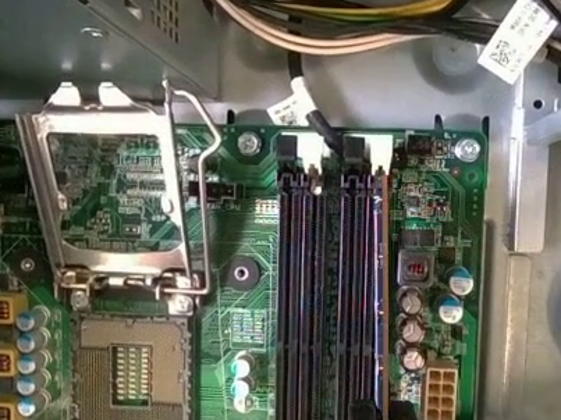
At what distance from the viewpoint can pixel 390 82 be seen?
19.2cm

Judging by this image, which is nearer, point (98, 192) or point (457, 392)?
point (457, 392)

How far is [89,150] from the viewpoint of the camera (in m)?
0.20

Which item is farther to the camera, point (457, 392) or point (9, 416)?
point (9, 416)

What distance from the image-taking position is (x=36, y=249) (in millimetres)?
200

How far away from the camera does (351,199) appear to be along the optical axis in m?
0.18

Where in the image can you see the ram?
[382,312]

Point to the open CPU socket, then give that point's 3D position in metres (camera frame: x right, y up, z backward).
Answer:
(128,374), at (-0.052, -0.057, -0.194)

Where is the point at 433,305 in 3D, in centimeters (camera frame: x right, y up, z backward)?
(5.0, -3.1, -17.4)

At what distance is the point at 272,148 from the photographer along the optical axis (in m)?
0.19

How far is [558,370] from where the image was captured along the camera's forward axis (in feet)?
0.61

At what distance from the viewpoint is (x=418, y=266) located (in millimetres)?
174

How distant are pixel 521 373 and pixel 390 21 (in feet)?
0.43

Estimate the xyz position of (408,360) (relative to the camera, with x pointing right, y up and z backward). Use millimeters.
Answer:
(41, -48, -169)

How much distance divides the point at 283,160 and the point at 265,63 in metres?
0.05

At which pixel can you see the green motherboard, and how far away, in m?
[248, 327], 0.189 m

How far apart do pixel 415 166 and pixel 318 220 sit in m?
0.04

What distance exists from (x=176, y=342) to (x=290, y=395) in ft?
0.14

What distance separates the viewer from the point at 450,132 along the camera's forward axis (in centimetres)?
17.9
